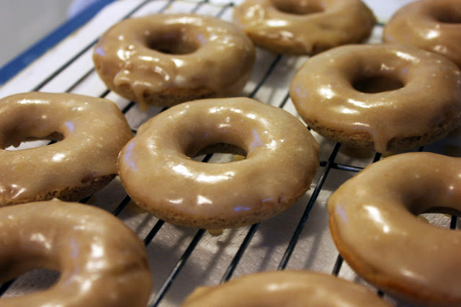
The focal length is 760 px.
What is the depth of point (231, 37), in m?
0.411
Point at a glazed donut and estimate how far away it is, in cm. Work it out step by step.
Position in the image: (225, 181)
Edges: (119, 171), (318, 154)
Span in the image = √((318 − 119)² + (171 − 154)²) = 200 px
Real span ≈ 8.4 cm
Depth = focal length × real span ÷ span in the image = 760 × 8.4 ÷ 200 = 31.9 cm
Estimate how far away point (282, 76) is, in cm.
43.9
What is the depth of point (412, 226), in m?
0.288
